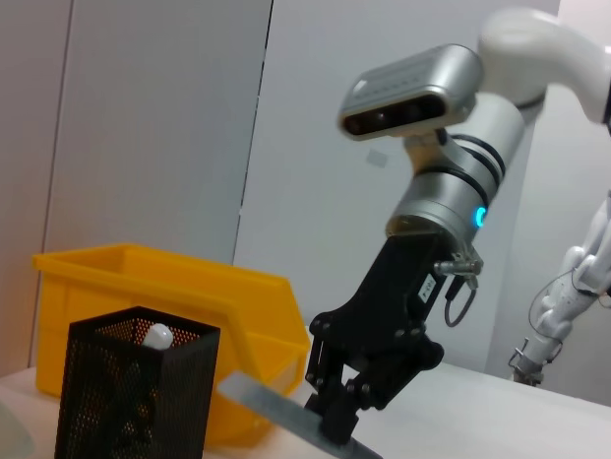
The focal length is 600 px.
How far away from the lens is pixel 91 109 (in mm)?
588

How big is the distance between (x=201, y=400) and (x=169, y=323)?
0.060 m

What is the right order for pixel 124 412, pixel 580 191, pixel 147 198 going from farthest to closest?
pixel 580 191 → pixel 147 198 → pixel 124 412

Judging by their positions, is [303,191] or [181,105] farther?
[303,191]

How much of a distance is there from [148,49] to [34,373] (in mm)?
352

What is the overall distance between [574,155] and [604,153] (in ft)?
0.371

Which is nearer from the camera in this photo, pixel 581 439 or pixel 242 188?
pixel 581 439

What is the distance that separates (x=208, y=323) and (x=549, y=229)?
7.785 ft

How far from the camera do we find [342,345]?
36.8 centimetres

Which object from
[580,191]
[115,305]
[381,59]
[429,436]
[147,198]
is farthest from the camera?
[580,191]

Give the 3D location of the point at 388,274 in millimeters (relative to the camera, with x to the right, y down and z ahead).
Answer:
(52, 29, 381)

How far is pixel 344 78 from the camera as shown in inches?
34.95

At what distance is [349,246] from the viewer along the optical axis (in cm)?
90.0

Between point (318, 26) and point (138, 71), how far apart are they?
34.5 centimetres

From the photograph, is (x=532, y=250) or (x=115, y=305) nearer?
(x=115, y=305)

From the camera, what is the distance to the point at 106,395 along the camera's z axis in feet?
1.205

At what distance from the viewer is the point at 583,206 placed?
8.258 feet

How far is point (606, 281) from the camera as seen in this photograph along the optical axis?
1832mm

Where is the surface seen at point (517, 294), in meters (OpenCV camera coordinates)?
(0.911, 0.279, 2.610)

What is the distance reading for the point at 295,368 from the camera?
1.804 ft

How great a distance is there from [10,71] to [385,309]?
14.26 inches

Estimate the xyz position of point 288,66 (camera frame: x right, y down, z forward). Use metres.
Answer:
(-0.025, -0.247, 0.912)

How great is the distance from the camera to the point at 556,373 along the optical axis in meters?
2.585
